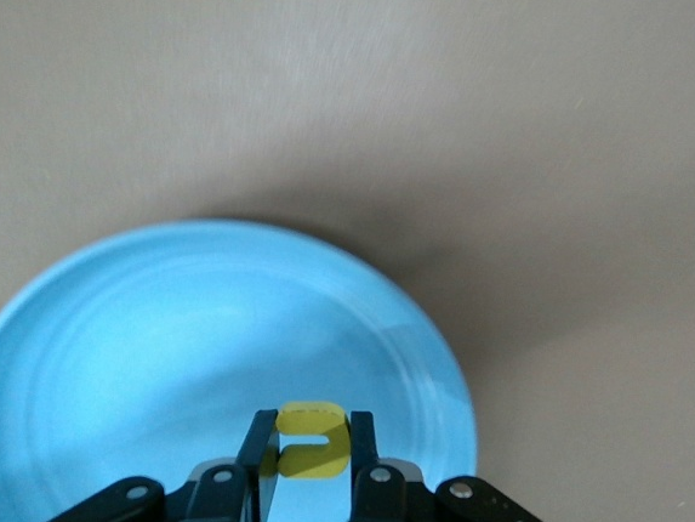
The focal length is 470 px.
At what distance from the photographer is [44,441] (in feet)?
0.620

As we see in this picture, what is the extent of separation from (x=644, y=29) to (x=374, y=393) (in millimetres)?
175

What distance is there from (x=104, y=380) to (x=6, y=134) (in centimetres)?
10.1

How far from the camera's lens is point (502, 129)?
7.13 inches

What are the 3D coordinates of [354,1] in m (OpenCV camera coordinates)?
(0.003, -0.093, 0.167)

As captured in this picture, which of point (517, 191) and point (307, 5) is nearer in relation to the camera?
point (307, 5)

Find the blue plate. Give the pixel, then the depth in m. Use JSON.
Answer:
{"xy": [95, 364], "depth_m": 0.186}

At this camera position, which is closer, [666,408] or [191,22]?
[191,22]

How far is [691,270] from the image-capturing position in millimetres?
200

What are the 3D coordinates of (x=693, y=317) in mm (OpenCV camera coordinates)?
(151, 25, 205)

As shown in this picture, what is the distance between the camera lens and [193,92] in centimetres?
17.1

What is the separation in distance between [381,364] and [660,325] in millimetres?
124

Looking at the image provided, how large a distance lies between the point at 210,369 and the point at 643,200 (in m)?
0.189

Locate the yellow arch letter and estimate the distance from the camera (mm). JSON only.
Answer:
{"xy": [336, 440], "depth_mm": 153}

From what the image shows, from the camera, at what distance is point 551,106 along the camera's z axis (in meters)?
0.180

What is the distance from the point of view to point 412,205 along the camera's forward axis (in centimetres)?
18.6

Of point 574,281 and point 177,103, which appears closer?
point 177,103

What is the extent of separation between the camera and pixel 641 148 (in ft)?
0.611

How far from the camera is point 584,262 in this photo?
0.196 metres
